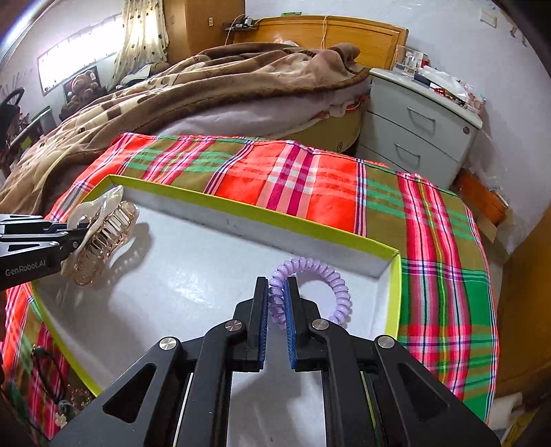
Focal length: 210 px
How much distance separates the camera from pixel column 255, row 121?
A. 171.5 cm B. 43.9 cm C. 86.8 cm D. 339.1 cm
B

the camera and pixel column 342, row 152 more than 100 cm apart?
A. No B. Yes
A

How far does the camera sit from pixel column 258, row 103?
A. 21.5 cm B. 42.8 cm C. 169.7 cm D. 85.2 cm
B

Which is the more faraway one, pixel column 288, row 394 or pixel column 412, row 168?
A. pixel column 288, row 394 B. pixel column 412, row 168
B

